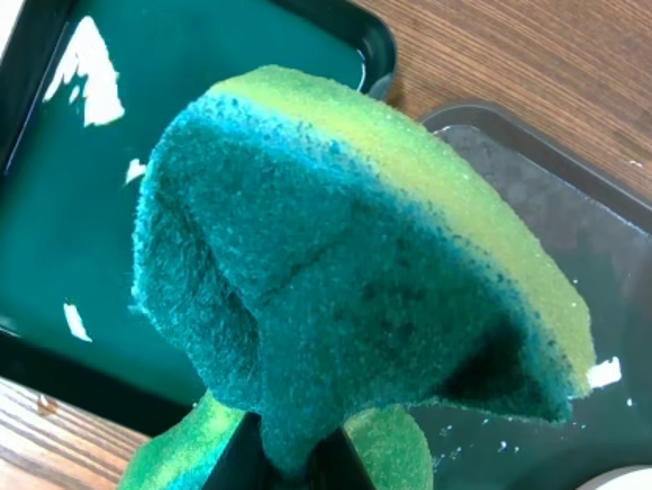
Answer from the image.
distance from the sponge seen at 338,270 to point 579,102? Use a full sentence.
As the crow flies, the sponge seen at 338,270 to point 579,102 is 33.3 cm.

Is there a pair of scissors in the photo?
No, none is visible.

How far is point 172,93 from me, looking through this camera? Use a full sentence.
The distance between the lens and point 172,93 is 29.9 cm.

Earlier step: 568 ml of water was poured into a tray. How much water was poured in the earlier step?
In the earlier step, 568 ml of water was poured.

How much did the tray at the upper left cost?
I can't tell what the tray cost from a photo.

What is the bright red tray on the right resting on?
The tray on the right is dark grey, not bright red, and it rests on a brown wood-grain surface.

